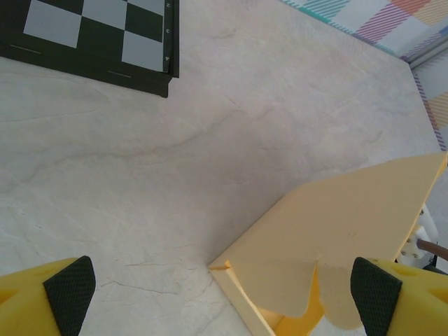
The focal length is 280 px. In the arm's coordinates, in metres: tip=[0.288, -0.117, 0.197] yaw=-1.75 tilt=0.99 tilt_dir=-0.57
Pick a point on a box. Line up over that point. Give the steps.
Box: at (336, 232)
Going straight down, the gripper lands at: (118, 286)
Gap right in the image ≈ 0.126 m
Gap up in the image ≈ 0.034 m
Image right, in the arm's axes = (cos(yaw), sin(yaw)) = (cos(-1.75), sin(-1.75)) = (-0.178, -0.984)
Image up, in the arm's axes = (-sin(yaw), cos(yaw)) = (0.984, -0.178)
Move = gap right × image right + gap up × image up = 0.126 × (-0.178, -0.984) + 0.034 × (0.984, -0.178) = (0.011, -0.130) m
Goal = tip + move = (0.288, -0.117) + (0.011, -0.130) = (0.299, -0.247) m
Length of the move = √(0.011² + (-0.130)²) = 0.130 m
Lined up already (within 0.02 m)? 0.130 ≥ 0.02, so no
